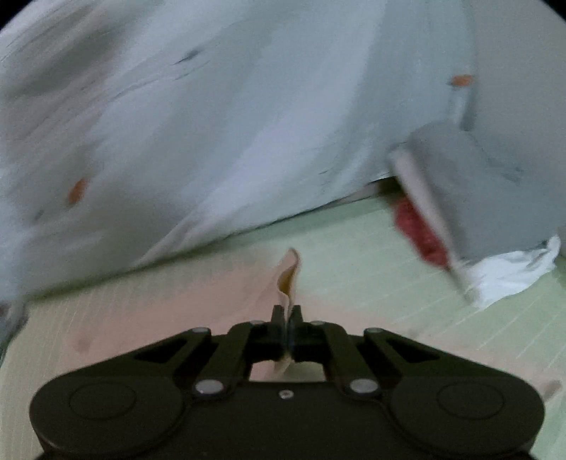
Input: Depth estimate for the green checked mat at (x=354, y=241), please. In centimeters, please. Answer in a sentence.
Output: The camera is separated from the green checked mat at (x=354, y=241) by 39.5 cm.
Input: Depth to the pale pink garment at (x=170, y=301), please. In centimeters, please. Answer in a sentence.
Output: The pale pink garment at (x=170, y=301) is at a depth of 36.5 cm.
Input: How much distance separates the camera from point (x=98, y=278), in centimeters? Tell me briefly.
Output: The depth of point (x=98, y=278) is 44.1 cm.
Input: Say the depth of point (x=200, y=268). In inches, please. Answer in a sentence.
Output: The estimated depth of point (x=200, y=268) from the camera is 16.2 in.
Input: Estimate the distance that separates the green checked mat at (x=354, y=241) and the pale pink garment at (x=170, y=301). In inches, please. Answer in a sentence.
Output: The actual distance between the green checked mat at (x=354, y=241) and the pale pink garment at (x=170, y=301) is close to 11.6 in.
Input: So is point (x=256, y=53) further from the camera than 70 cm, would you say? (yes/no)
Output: no
